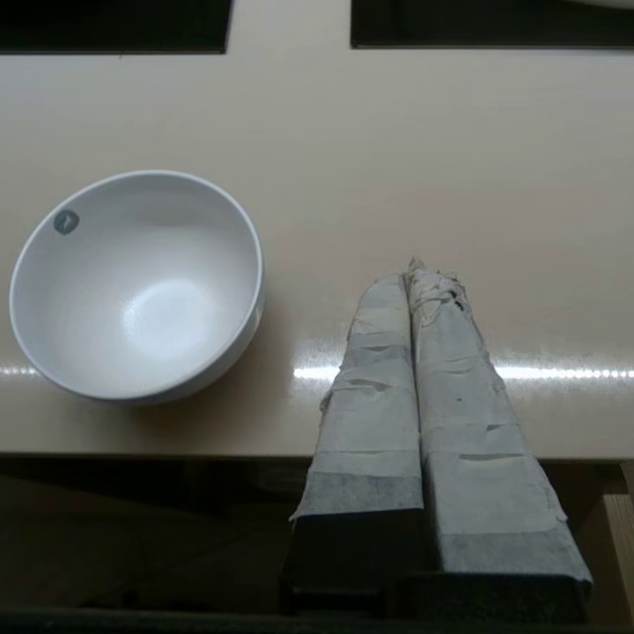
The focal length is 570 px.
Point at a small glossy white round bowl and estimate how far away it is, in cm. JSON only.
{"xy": [137, 298], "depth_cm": 30.7}
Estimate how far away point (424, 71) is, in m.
0.385
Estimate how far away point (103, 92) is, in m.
0.377
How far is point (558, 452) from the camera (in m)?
0.290
